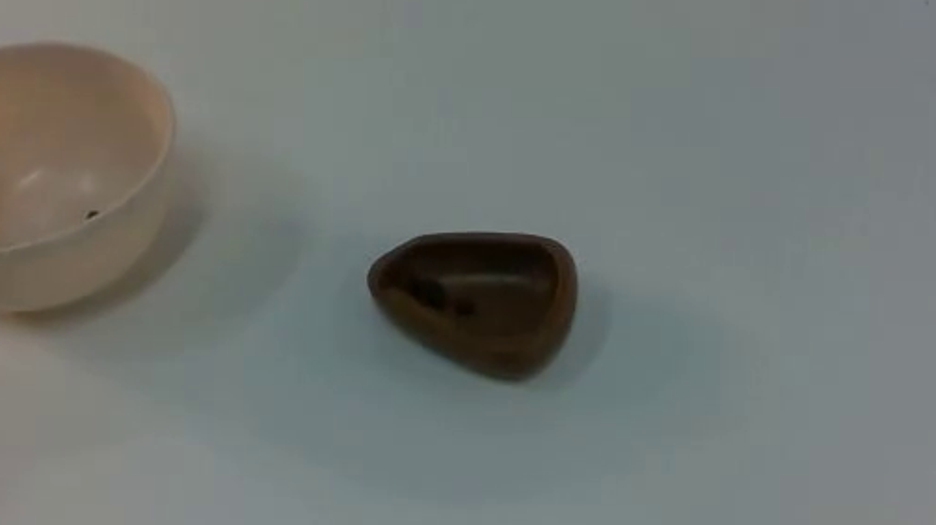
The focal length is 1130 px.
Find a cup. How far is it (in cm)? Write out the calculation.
Location: (475, 298)
Opposite edges: (382, 307), (575, 307)
Size in pixels = 575 − 382 = 193 px
Physical size ≈ 8.6 cm
Depth = focal length × physical size ÷ size in pixels = 1130 × 8.6 ÷ 193 = 50.4 cm
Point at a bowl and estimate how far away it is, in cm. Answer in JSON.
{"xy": [19, 172], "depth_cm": 56.8}
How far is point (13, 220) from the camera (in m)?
0.562
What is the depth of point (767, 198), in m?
0.569
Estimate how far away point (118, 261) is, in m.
0.503
